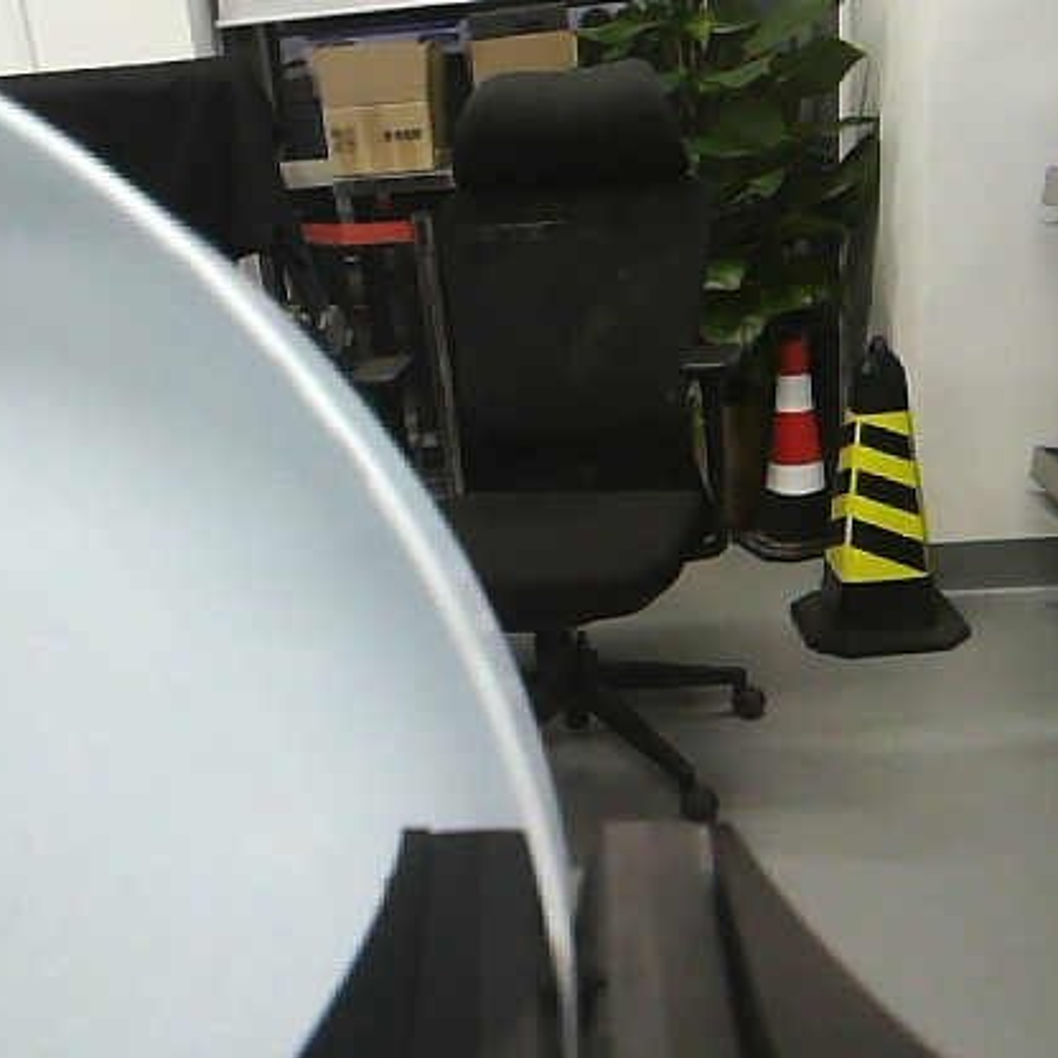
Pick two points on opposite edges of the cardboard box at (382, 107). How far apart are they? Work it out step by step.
Real size ≈ 28.5 cm
Endpoints: (325, 112), (442, 103)
Apparent size = sqrt((442 - 325)^2 + (112 - 103)^2) = 117 px
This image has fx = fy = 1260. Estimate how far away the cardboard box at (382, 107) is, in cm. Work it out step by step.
Depth = focal length * real size / apparent size = 1260 * 28.5 / 117 = 306.9 cm
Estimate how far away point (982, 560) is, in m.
2.766
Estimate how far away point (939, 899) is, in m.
1.767
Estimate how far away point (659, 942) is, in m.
0.095
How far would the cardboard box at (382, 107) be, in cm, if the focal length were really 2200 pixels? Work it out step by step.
Depth = focal length * real size / apparent size = 2200 * 28.5 / 117 = 535.9 cm
